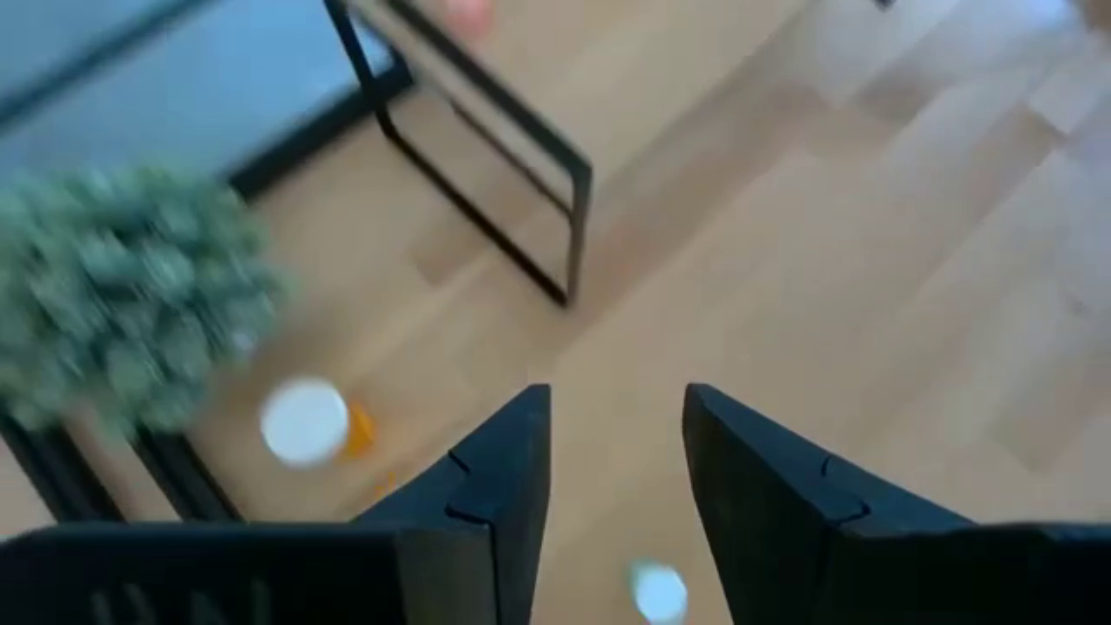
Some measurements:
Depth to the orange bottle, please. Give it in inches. 12.0
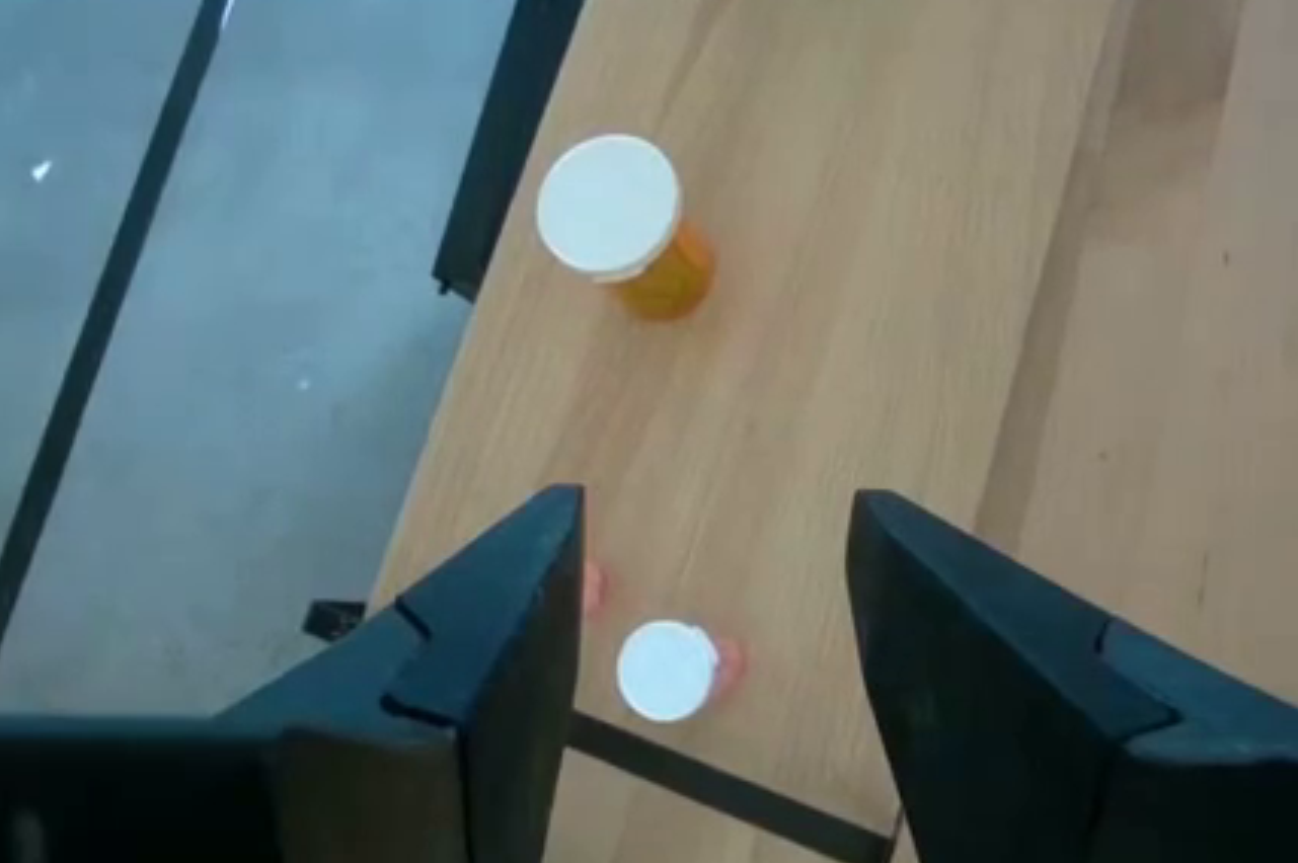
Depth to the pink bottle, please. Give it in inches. 10.8
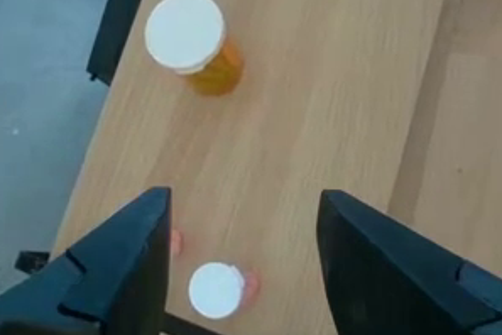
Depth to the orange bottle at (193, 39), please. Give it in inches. 11.4
